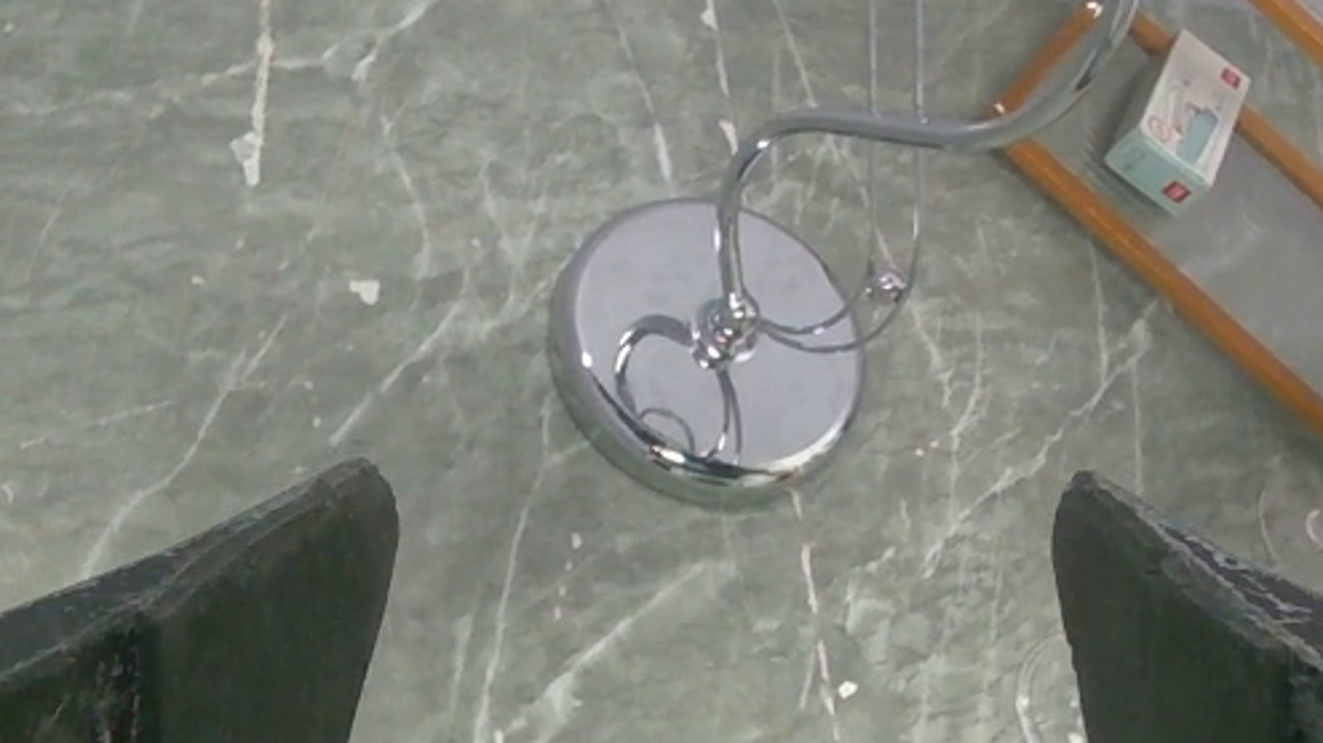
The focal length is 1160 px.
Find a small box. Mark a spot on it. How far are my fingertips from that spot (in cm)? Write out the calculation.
Where the fingertips would meet: pixel (719, 485), depth: about 14.9 cm
Small box: pixel (1174, 134), depth: about 64.8 cm
Ahead = object depth - fingertip depth = 64.8 - 14.9 = 49.9 cm
Right of the fingertips: about 23.6 cm
Down from the fingertips: about -13.8 cm
Straight-line distance = sqrt(ahead^2 + right^2 + down^2) = sqrt(49.9^2 + 23.6^2 + (-13.8)^2) = 56.9 cm
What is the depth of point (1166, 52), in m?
0.692
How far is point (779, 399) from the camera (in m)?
0.509
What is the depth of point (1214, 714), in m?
0.095
